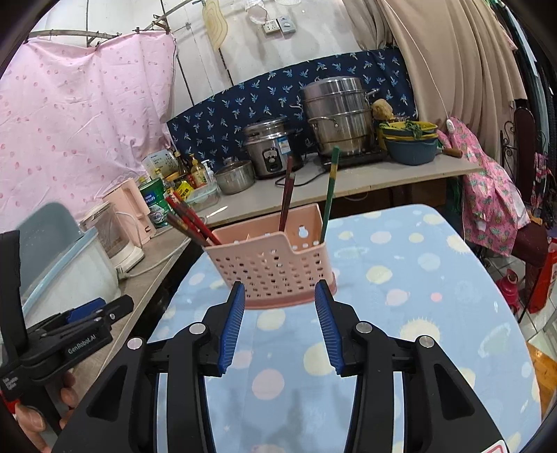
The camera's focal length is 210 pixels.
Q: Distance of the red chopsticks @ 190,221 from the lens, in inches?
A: About 11.9 in
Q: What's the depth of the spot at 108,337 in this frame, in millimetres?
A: About 123 mm
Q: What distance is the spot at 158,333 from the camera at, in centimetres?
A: About 38.1 cm
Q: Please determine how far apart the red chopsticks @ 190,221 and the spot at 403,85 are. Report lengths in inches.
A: About 46.0 in
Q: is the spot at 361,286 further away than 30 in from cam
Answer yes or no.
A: No
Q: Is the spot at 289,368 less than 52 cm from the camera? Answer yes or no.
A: Yes
